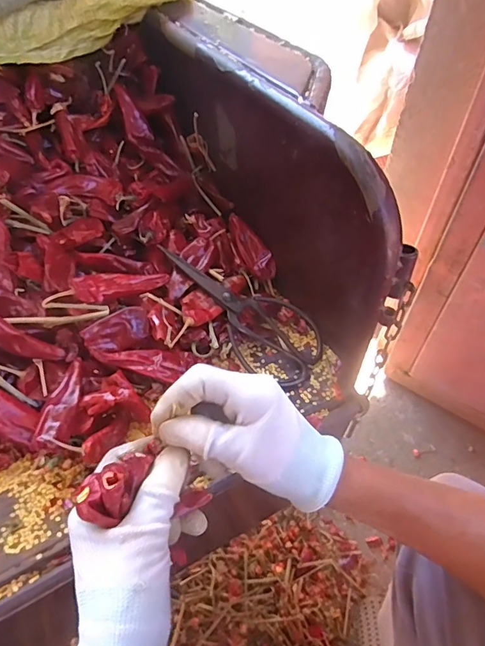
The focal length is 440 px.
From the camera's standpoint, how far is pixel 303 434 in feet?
0.982

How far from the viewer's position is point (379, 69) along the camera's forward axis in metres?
0.922

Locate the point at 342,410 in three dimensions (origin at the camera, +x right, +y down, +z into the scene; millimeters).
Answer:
(97, 85, 425)

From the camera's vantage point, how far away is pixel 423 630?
0.402m

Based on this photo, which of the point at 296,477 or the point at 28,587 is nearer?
the point at 296,477

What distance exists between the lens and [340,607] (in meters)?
0.694

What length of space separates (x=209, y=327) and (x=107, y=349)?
0.099 meters

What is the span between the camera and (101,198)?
0.481 m

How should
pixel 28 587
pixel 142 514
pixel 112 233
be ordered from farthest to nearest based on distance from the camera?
1. pixel 112 233
2. pixel 28 587
3. pixel 142 514

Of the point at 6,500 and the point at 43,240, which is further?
the point at 43,240

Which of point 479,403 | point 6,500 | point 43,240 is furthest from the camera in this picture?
point 479,403

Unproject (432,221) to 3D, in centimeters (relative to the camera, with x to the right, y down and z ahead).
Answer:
(32.0, -17.1, 73.3)

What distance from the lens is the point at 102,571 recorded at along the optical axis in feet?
0.843

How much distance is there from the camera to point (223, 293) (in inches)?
17.93

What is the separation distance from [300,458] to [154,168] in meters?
0.391

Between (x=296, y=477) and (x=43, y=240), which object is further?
(x=43, y=240)

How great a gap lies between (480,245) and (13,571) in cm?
69.6

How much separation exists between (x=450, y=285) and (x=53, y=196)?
61.5 centimetres

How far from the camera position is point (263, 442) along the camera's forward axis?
0.285m

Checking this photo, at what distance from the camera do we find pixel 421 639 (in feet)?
1.341

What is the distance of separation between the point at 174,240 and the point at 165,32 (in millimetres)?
223

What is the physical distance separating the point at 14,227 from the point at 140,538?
340 millimetres

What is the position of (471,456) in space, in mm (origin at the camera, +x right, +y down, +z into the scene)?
(452, 264, 855)
